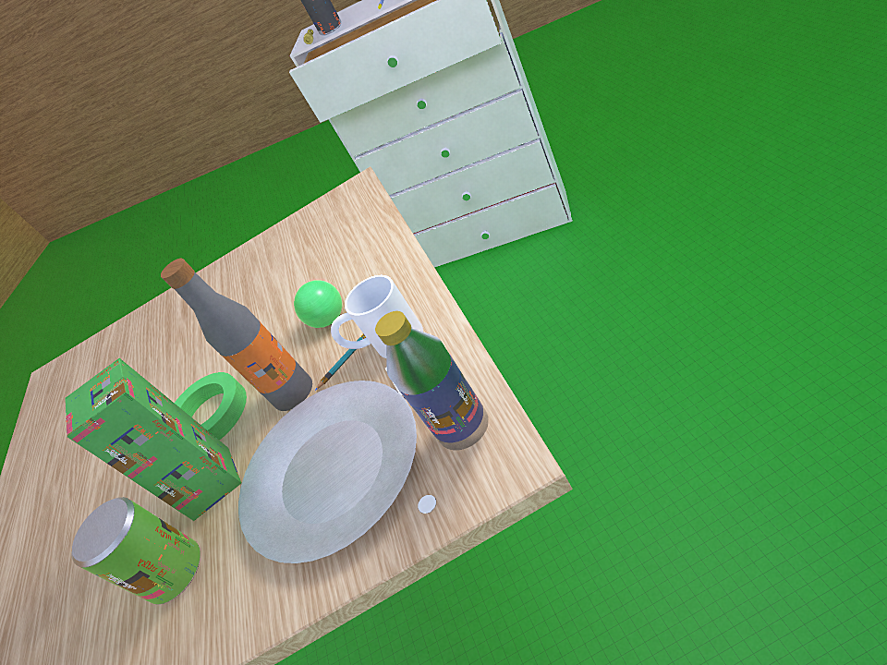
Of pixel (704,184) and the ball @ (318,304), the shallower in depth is the ball @ (318,304).
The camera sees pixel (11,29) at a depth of 3132 millimeters.
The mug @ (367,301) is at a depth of 784 millimeters.
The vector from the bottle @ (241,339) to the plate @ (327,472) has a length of 182 millimeters.
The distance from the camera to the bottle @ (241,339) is 713 millimeters.
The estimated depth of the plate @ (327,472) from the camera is 691 millimeters.
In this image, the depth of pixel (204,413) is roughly 868 millimeters.
